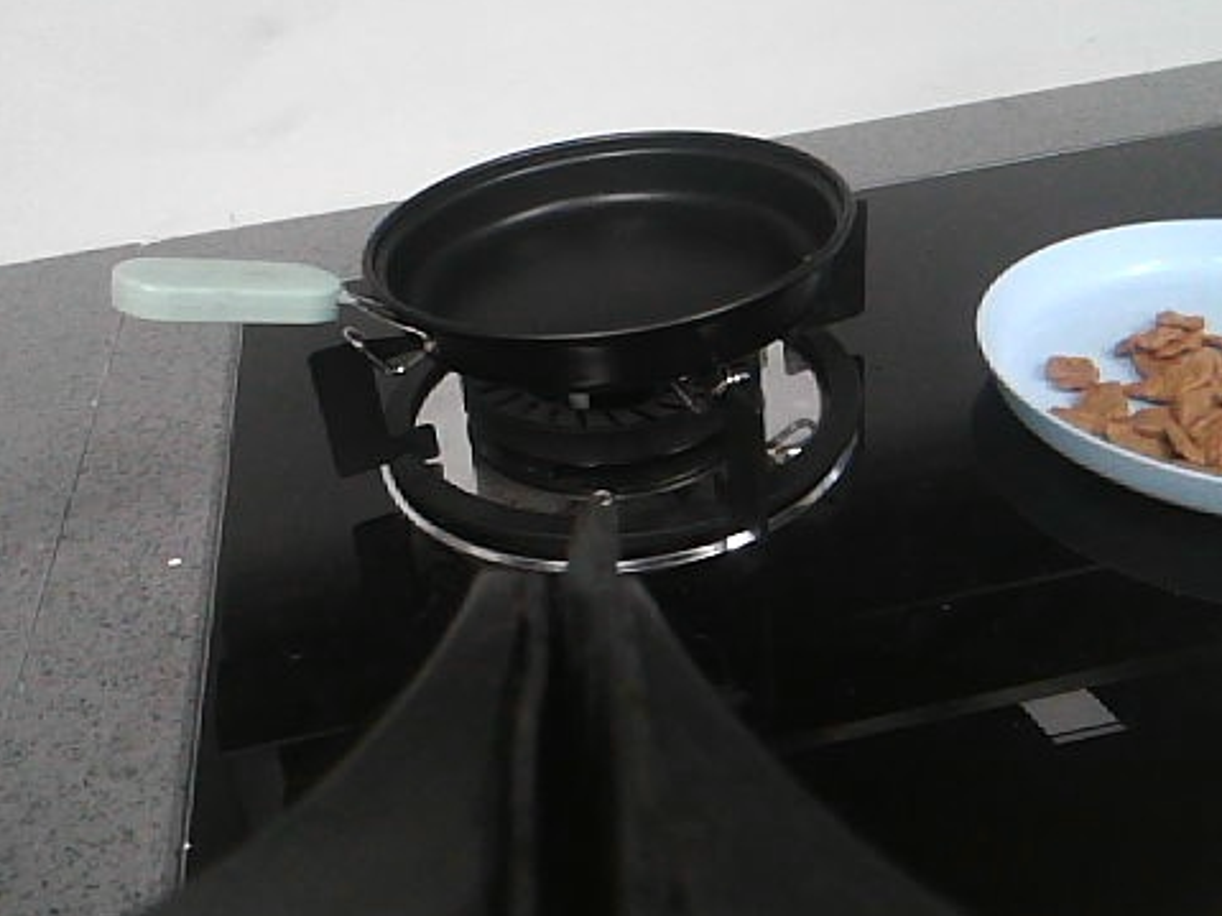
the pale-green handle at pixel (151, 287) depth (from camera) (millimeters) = 345
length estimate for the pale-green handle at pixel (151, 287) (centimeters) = 6.1
